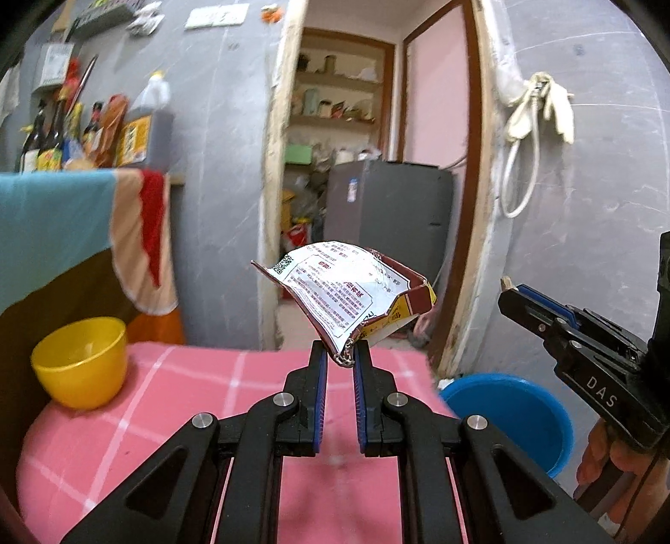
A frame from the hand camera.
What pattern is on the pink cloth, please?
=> White crossing lines, like a check
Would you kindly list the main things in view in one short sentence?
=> I can see a gripper holding a wrapper, a bowl, a tub, some bottles, a pair of gloves, a doorway, shelves and a hand.
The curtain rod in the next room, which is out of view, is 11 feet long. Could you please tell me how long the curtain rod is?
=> 11 feet
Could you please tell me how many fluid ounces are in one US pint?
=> There are 16 US fluid ounces in one US pint.
For this image, is the camera closer to the spot at column 173, row 403 or not, when compared with the grey cabinet at column 389, row 215? Yes or no?
=> Yes
how much deeper in the frame is the surface at column 436, row 255 than the blue bin at column 513, row 414
=> 84.9 cm
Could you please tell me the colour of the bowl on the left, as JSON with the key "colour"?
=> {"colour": "yellow"}
